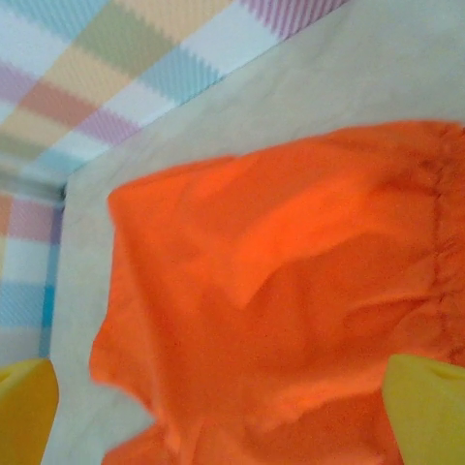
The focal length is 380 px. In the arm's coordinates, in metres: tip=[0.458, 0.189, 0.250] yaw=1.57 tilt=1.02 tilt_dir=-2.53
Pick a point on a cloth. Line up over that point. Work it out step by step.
Cloth: at (294, 290)
Going straight down, the gripper lands at: (446, 361)
Error right in the picture ≈ -0.110 m
Error up in the picture ≈ 0.059 m
Picture right, in the arm's axes = (cos(yaw), sin(yaw)) = (cos(1.57), sin(1.57)) = (0.001, 1.000)
Picture up, in the arm's axes = (-sin(yaw), cos(yaw)) = (-1.000, 0.001)
Move = error right × picture right + error up × picture up = -0.110 × (0.001, 1.000) + 0.059 × (-1.000, 0.001) = (-0.059, -0.110) m
Target = tip + move = (0.458, 0.189) + (-0.059, -0.110) = (0.399, 0.079) m
Length of the move = √((-0.059)² + (-0.110)²) = 0.125 m
Lined up already (within 0.02 m)? 0.125 ≥ 0.02, so no
